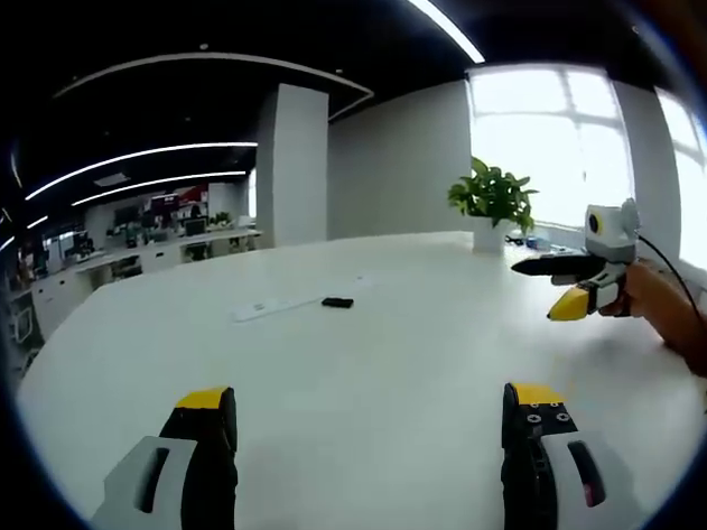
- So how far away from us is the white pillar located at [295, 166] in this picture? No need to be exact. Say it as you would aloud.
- Two hundred thirty centimetres.
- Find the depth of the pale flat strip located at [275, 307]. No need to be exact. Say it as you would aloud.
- Thirty-two centimetres.
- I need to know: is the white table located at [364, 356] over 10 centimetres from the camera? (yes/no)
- Yes.
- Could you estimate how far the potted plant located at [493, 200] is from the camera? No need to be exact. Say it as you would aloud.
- Seventy-one centimetres.
